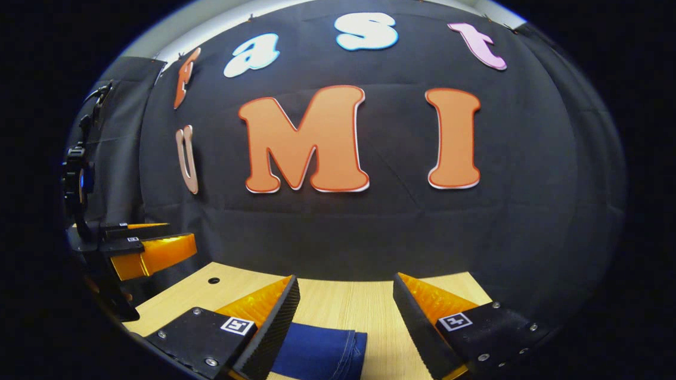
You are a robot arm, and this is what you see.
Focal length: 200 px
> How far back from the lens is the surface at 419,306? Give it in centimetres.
8.6 cm
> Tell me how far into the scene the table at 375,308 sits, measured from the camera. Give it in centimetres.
42.2 cm
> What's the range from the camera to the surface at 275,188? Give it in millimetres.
499 mm
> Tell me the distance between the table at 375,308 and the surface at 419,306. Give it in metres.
0.448 m
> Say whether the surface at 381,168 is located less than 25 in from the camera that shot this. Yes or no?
yes
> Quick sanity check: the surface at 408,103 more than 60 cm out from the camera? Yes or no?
no
